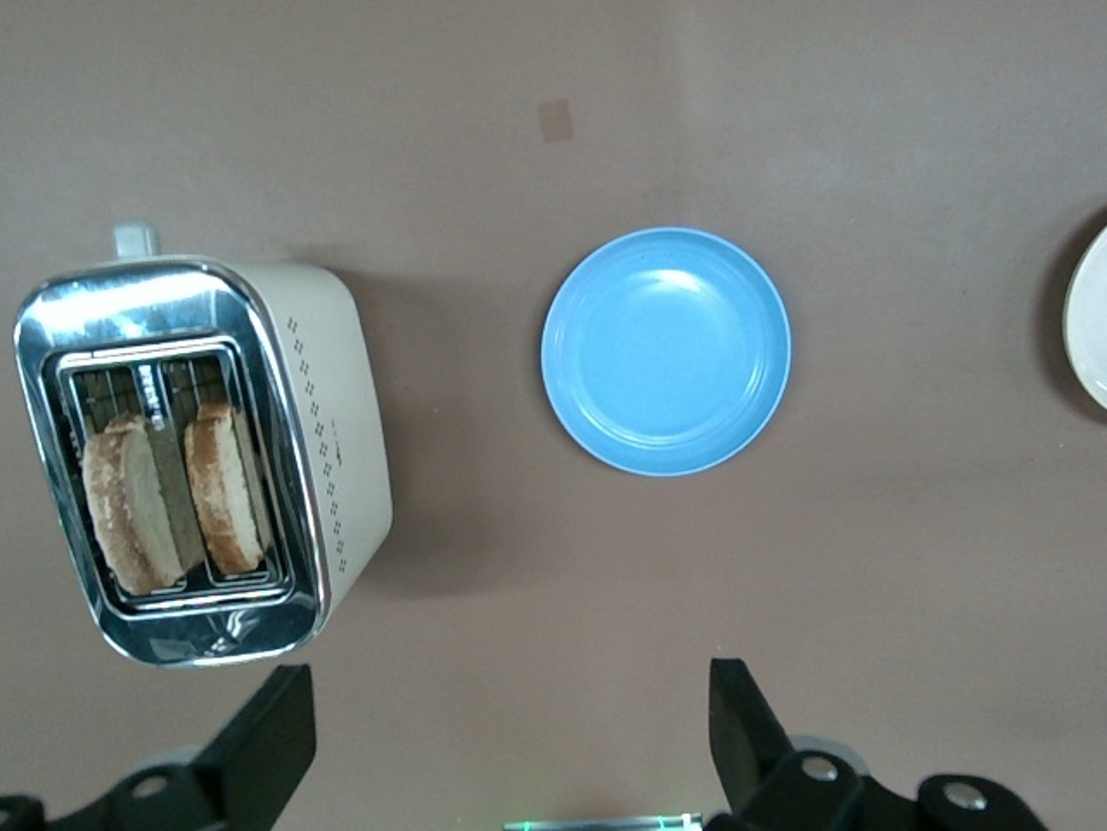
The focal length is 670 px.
Query: Where would the toaster land, bottom or top, once the image is given a quarter-turn counterclockwise?
(A) top (B) bottom
Result: (B) bottom
Query: Tapping the toaster on its left edge sends it which way, away from the centre or toward the centre of the image?
(A) away from the centre (B) toward the centre
Result: (B) toward the centre
